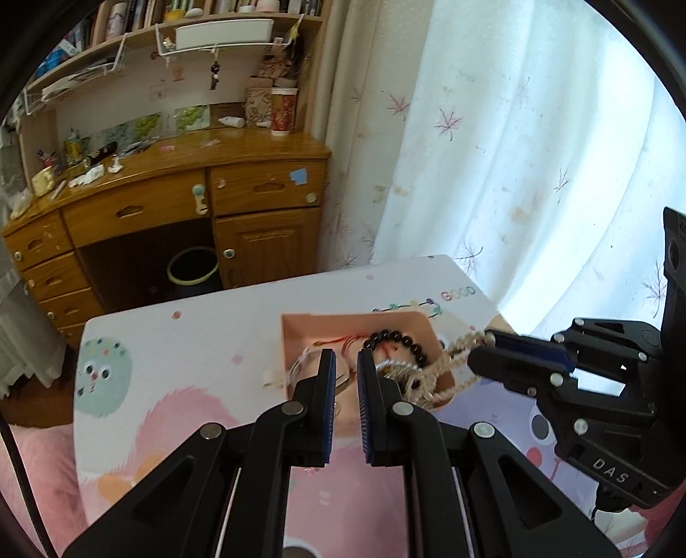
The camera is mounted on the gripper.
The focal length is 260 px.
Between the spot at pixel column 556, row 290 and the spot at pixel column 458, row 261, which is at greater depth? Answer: the spot at pixel column 458, row 261
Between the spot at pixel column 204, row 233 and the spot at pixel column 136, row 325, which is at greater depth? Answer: the spot at pixel column 204, row 233
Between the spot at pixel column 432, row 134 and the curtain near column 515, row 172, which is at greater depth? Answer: the spot at pixel column 432, row 134
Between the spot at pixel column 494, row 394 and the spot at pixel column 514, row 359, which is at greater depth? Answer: the spot at pixel column 494, row 394
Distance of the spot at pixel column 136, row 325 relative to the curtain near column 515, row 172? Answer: 23.1 inches
